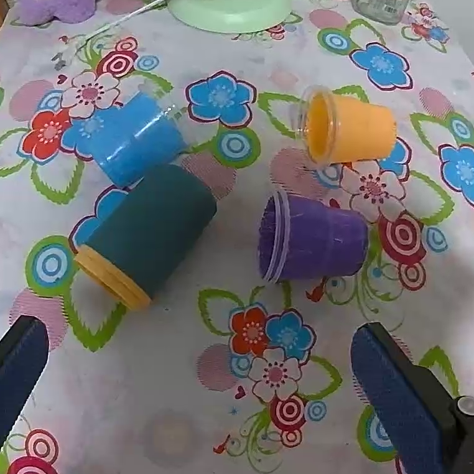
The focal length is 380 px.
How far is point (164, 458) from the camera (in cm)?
24.5
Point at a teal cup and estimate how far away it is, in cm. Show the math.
Pixel: (147, 241)
Opposite edges: (118, 205), (183, 260)
Apparent size = √((183 − 118)² + (260 − 205)²) = 85 px
Real size ≈ 6.5 cm
Distance from the camera = focal length × real size ÷ apparent size = 380 × 6.5 ÷ 85 = 29.1 cm
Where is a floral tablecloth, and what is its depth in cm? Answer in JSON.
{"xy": [193, 400], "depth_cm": 26.6}
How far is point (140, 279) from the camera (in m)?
0.266
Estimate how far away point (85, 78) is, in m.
0.424
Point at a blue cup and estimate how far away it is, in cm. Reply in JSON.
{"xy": [137, 148], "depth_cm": 31.3}
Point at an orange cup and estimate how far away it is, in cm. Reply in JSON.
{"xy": [349, 135], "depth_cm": 30.5}
